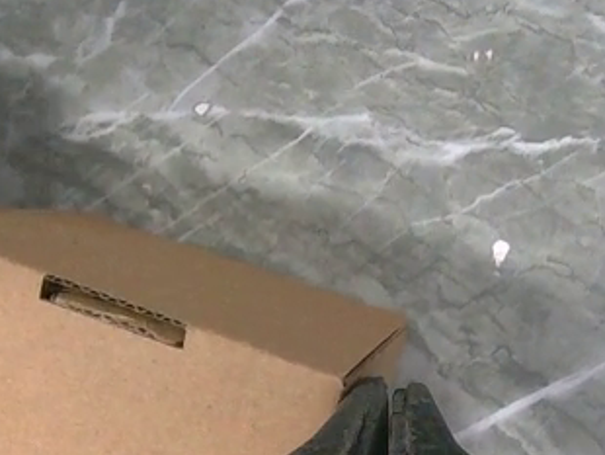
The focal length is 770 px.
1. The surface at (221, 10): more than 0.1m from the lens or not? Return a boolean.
True
